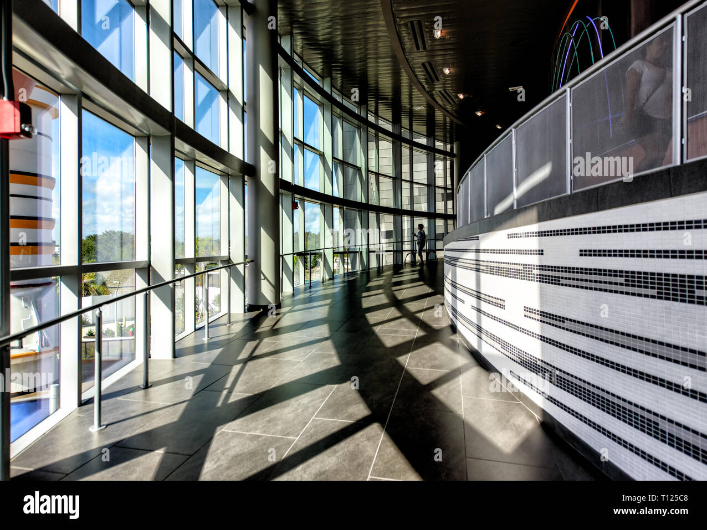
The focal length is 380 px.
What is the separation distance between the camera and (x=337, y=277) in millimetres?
15129

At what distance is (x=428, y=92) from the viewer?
44.1 feet

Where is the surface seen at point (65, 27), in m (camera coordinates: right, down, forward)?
(-2.46, -2.03, 3.23)

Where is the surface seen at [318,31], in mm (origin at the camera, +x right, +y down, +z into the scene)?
(-1039, -7017, 11327)

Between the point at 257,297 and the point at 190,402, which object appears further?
the point at 257,297

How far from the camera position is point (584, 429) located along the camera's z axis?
268 cm

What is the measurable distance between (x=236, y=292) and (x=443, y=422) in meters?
6.50

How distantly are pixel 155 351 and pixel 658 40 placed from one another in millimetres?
6097

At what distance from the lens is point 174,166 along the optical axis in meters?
5.50

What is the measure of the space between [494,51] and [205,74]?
7.91m

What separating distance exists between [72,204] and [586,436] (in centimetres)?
499

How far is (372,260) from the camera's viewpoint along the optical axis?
63.0 feet

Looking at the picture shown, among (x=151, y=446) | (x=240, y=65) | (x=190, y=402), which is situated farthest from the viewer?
(x=240, y=65)

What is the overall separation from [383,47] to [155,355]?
1148cm

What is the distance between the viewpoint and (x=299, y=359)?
16.4ft

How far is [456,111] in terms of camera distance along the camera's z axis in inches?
631

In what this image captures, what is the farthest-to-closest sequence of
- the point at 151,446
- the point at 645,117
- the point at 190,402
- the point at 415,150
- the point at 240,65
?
1. the point at 415,150
2. the point at 240,65
3. the point at 190,402
4. the point at 151,446
5. the point at 645,117

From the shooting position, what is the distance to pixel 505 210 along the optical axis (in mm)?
4450

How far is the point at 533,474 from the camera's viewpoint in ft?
8.01

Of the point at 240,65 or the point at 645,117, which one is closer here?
the point at 645,117

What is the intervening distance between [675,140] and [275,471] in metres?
3.16

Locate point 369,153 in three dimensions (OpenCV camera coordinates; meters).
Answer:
(0.80, -5.44, 18.37)

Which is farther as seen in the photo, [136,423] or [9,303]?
[136,423]
